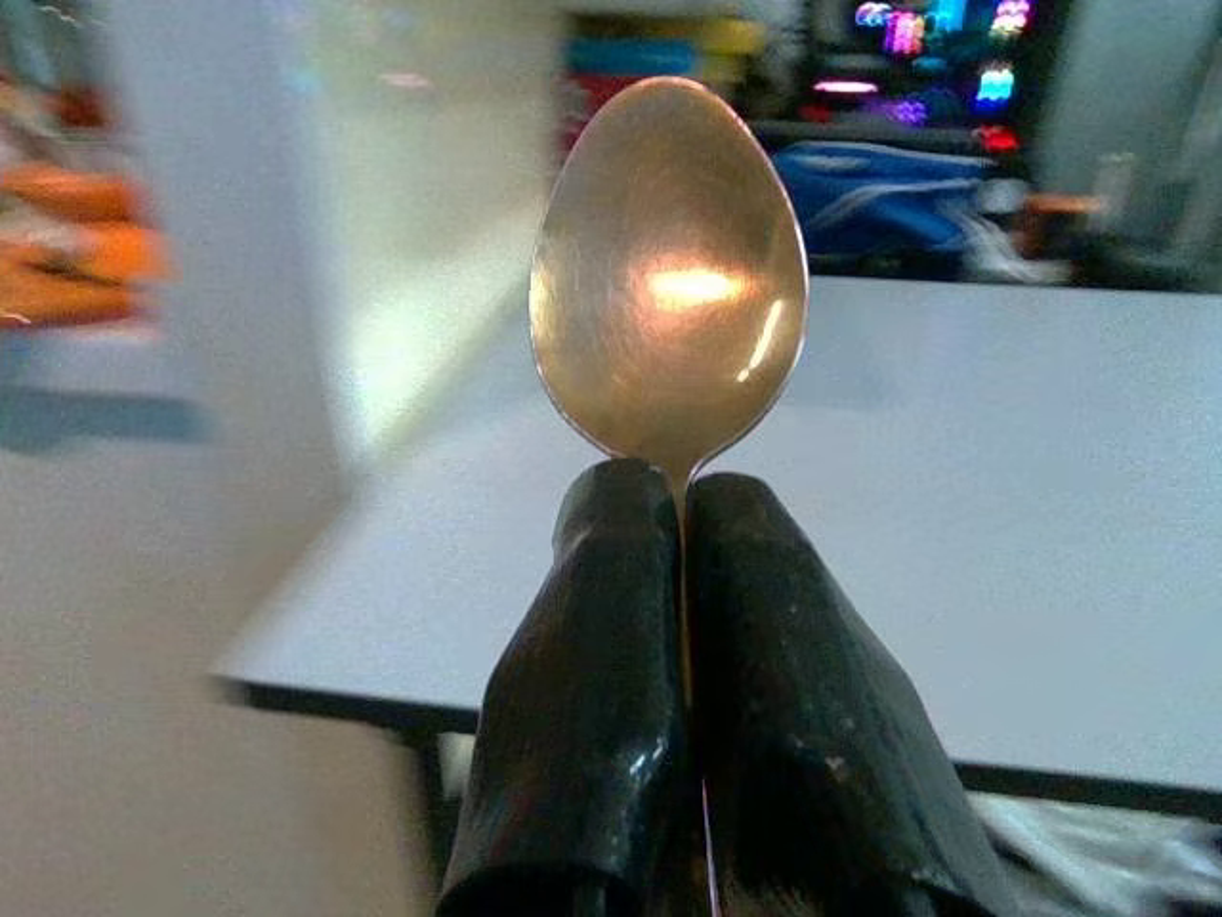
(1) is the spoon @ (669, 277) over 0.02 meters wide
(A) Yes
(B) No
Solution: A
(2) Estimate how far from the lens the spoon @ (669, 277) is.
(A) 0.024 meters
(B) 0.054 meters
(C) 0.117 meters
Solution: C
